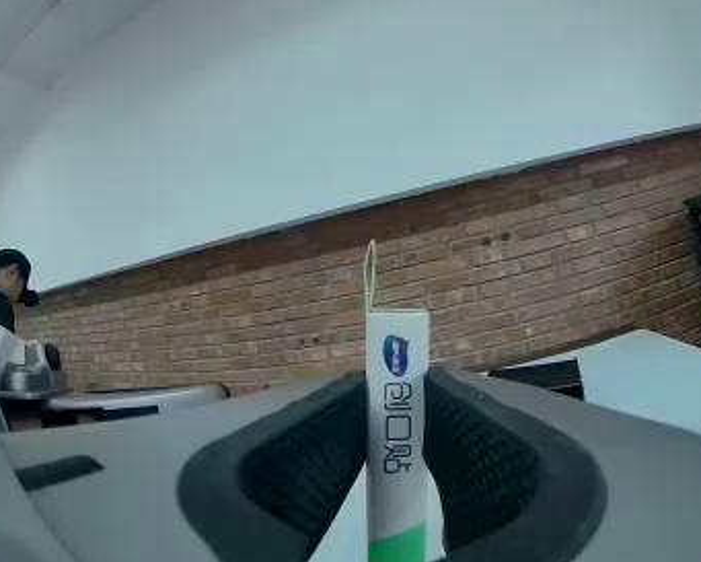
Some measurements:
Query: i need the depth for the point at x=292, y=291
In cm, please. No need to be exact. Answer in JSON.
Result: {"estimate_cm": 126}
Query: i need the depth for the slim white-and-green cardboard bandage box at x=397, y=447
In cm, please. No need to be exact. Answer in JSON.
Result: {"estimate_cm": 11}
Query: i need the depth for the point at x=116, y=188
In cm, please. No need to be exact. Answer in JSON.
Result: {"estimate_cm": 141}
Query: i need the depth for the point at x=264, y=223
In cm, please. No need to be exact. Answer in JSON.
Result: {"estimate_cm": 113}
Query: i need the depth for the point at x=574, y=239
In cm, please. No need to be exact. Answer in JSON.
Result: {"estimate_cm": 92}
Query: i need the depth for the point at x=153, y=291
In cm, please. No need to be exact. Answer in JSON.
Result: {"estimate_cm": 152}
